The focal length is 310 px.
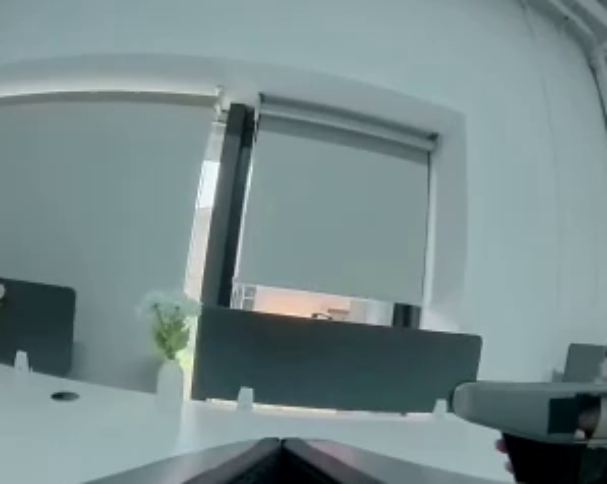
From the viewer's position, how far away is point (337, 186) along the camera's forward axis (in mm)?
1088

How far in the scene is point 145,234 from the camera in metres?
0.89

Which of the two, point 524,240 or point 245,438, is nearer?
point 245,438

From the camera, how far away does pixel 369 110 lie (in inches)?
43.16

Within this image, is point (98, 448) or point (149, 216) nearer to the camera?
point (98, 448)

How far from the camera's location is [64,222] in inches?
33.04

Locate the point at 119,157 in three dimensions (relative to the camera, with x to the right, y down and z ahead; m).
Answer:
(-0.596, -0.296, 0.912)

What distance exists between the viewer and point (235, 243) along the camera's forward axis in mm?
1042

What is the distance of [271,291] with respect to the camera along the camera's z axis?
1046 millimetres

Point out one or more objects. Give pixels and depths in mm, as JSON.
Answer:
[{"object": "white-and-green flowers", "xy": [170, 322], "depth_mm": 622}]

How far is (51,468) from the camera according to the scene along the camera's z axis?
10.62 inches

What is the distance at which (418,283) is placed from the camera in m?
1.09

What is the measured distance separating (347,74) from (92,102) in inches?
34.32

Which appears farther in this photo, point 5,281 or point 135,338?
point 135,338

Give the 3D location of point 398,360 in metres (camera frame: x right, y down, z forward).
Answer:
(0.252, 0.305, 0.749)

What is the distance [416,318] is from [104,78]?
1432mm

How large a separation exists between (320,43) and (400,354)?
0.99m

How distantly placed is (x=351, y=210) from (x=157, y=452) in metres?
0.92
